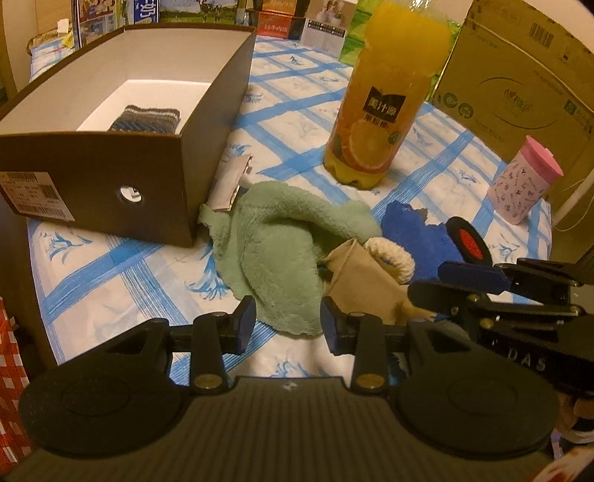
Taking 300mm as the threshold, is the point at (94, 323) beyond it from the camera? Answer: No
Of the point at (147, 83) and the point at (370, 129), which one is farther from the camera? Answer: The point at (147, 83)
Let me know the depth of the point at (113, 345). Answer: About 71mm
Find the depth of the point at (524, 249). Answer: About 334mm
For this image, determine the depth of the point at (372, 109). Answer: About 255mm
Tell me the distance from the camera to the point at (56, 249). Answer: About 203mm
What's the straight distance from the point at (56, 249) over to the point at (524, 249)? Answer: About 633mm
